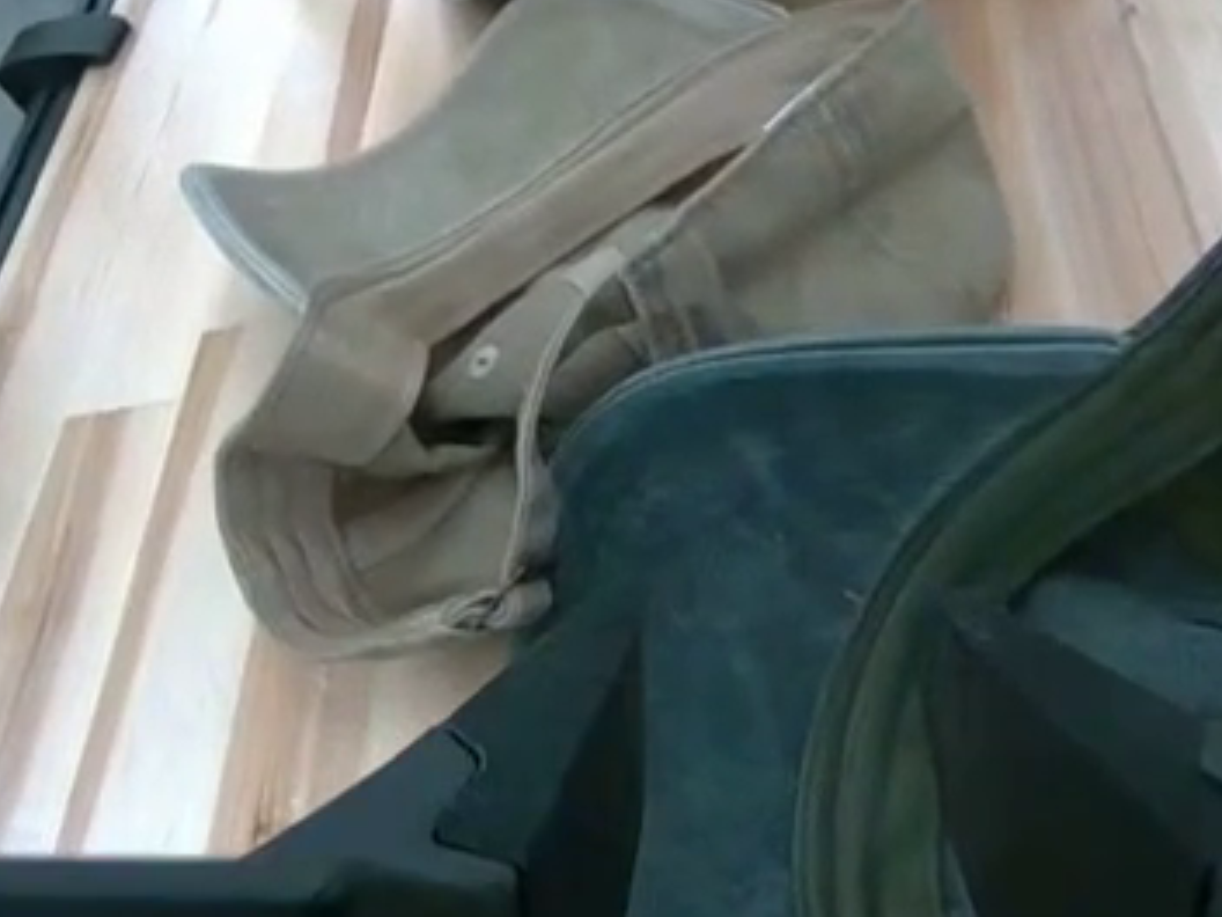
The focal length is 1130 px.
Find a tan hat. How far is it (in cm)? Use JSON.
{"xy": [668, 116], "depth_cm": 33.3}
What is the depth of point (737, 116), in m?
0.321
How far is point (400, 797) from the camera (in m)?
0.064
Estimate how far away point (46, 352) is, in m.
0.381
